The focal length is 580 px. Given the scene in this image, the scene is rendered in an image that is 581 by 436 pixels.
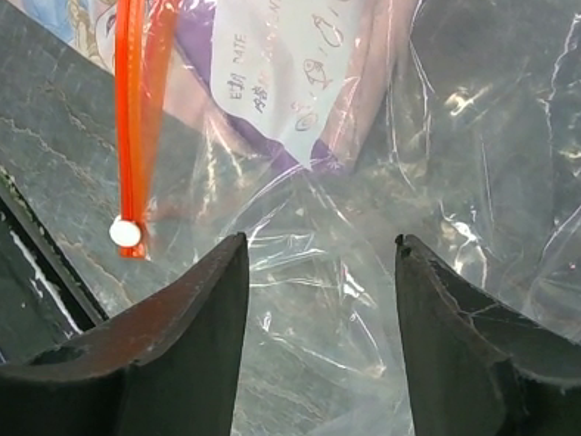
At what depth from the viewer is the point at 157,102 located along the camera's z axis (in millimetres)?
251

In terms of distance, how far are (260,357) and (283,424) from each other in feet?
0.108

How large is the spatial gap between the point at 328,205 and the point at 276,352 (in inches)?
2.95

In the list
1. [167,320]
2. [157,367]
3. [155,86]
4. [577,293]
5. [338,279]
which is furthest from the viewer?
[338,279]

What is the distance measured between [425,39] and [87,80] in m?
0.212

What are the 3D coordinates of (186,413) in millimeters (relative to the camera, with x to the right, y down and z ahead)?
(-14, 27, 83)

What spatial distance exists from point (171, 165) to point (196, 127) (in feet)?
0.090

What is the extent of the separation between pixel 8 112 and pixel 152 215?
0.148 meters

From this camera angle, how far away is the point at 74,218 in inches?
13.93

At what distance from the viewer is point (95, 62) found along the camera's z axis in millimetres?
345

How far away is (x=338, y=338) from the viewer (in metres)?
0.265

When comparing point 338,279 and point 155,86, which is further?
point 338,279

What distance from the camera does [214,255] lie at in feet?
0.414

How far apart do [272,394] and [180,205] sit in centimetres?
10.8

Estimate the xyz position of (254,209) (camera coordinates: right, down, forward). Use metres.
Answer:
(-0.018, -0.004, 0.290)

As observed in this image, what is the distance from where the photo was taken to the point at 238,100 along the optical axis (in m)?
0.223

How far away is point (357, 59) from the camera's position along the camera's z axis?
7.66 inches

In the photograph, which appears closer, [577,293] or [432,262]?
[432,262]

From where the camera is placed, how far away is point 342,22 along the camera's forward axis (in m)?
0.189

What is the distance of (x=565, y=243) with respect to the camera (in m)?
0.220

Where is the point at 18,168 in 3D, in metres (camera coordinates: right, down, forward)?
(-0.176, -0.032, 0.381)

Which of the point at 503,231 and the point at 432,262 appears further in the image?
the point at 503,231

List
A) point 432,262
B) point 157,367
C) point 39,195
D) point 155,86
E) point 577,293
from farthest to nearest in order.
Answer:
point 39,195 > point 155,86 > point 577,293 > point 432,262 > point 157,367
